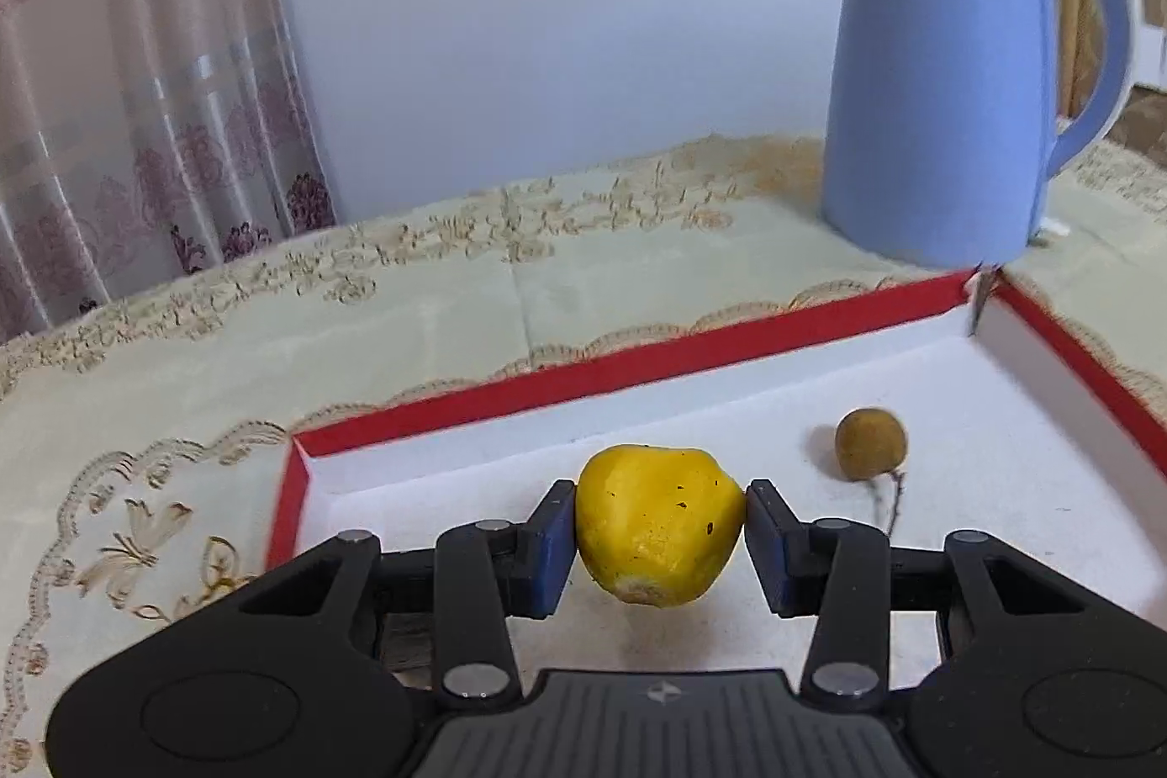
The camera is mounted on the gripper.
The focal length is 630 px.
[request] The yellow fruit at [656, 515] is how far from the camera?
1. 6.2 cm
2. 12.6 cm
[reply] 2
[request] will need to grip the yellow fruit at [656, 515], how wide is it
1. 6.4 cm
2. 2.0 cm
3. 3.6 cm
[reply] 3
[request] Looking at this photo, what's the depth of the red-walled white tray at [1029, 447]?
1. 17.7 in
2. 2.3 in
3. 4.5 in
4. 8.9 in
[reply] 4
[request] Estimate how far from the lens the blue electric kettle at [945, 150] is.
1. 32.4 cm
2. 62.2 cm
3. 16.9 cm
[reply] 1
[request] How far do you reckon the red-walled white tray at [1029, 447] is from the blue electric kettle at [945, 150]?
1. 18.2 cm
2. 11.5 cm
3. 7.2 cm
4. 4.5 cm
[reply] 1
